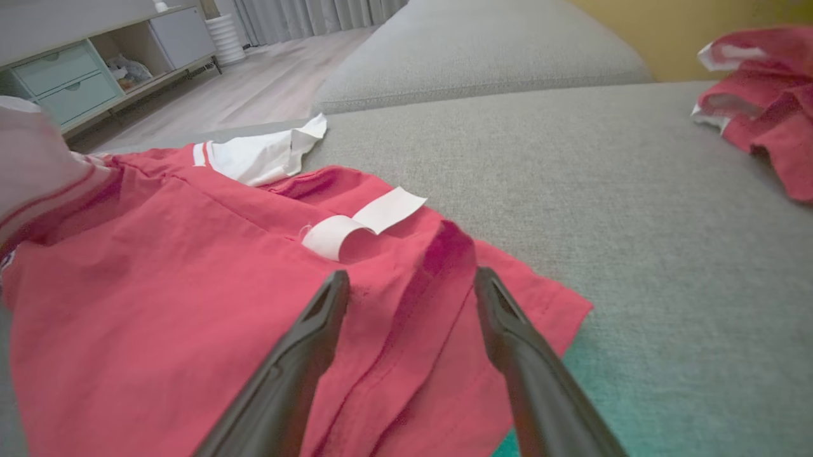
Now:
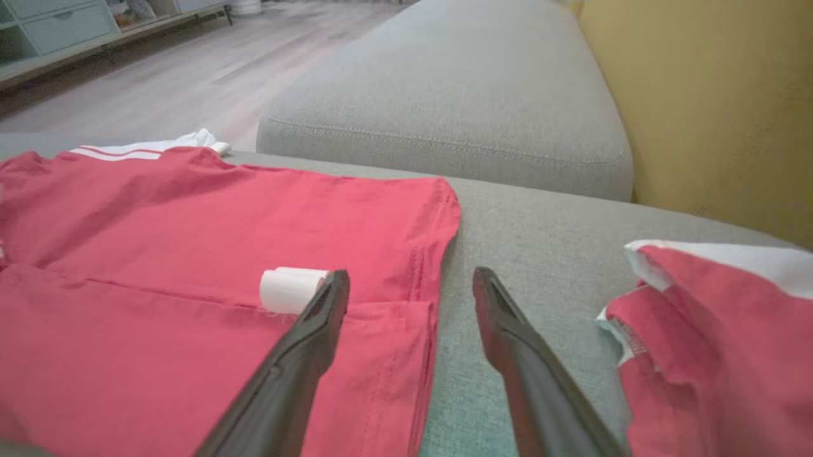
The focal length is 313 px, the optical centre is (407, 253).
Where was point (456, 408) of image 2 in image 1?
[621, 168]
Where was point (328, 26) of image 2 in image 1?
[312, 57]
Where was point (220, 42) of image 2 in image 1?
[216, 89]
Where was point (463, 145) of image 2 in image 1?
[504, 82]
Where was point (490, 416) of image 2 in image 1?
[647, 167]
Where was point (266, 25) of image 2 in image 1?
[253, 67]
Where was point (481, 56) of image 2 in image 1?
[490, 21]
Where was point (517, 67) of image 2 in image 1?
[525, 23]
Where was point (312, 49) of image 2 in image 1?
[304, 77]
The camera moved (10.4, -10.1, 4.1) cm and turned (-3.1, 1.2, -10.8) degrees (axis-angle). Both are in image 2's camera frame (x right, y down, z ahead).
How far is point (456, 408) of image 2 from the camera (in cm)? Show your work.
Same point in image 1: (621, 168)
Lens distortion: small
Corrected for the turn = (621, 168) rotated by (3.1, -1.2, 10.8) degrees = (628, 192)
Disparity in y = 192 - 408 = -216 px
Pixels from centre = 192 - 253 = -61 px
Depth = (focal length * move down - pixels from centre * move ahead) / disparity = (313 * (-10.1) - (-61) * 4.1) / (-216) = (-3161.3 - (-250.1)) / (-216) = -2911.2 / (-216) = 13.5 cm
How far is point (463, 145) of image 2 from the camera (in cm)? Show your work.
Same point in image 1: (504, 82)
Lens distortion: small
Corrected for the turn = (504, 82) rotated by (3.1, -1.2, 10.8) degrees = (532, 82)
Disparity in x = 532 - 463 = 69 px
Pixels from centre = 532 - 407 = 125 px
Depth = (focal length * move right - pixels from centre * move ahead) / disparity = (313 * 10.4 - 125 * 4.1) / 69 = (3255.2 - 512.5) / 69 = 2742.7 / 69 = 39.7 cm
